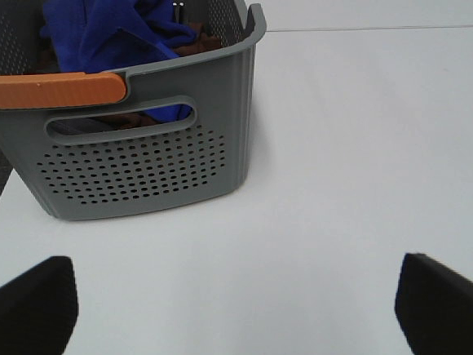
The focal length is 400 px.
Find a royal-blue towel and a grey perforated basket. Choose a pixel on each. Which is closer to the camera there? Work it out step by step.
Royal-blue towel: at (117, 33), depth: about 45.8 cm
Grey perforated basket: at (142, 163), depth: about 37.5 cm
Compare the depths: 37.5 < 45.8
Answer: grey perforated basket
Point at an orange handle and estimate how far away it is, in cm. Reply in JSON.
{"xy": [52, 89], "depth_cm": 28.9}
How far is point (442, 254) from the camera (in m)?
0.41
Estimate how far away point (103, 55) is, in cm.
47.6
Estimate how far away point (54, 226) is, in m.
0.44
